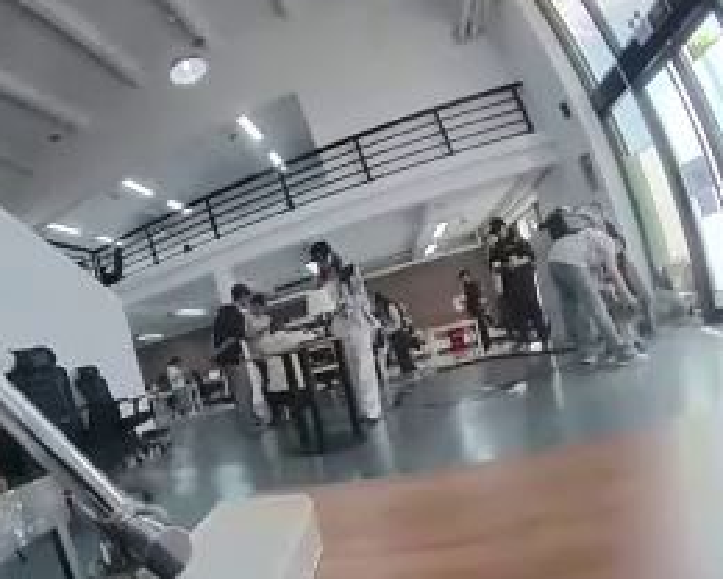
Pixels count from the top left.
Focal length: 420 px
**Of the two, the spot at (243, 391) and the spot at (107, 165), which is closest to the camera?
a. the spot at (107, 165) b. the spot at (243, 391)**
b

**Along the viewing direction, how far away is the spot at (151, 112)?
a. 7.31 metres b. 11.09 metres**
a

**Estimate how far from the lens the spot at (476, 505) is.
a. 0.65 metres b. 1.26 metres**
a

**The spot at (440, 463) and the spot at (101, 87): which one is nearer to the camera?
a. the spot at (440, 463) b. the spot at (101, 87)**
a

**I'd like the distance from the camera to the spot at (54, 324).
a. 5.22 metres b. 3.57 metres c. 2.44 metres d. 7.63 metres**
b

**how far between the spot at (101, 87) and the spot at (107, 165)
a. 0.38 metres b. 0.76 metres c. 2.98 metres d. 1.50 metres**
d

